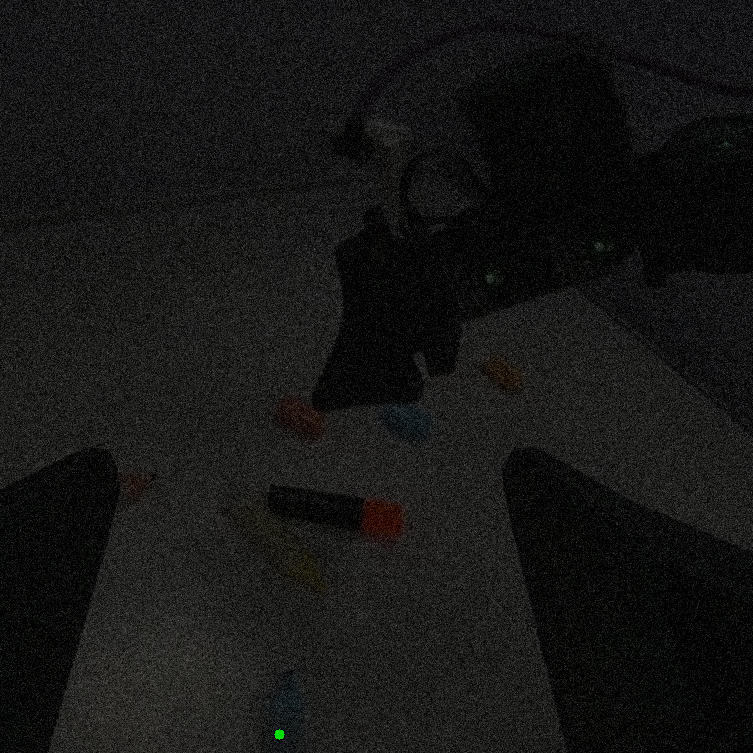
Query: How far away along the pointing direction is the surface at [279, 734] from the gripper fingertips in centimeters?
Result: 1.2 centimetres
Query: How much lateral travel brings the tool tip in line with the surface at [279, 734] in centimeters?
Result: 2.7 centimetres left
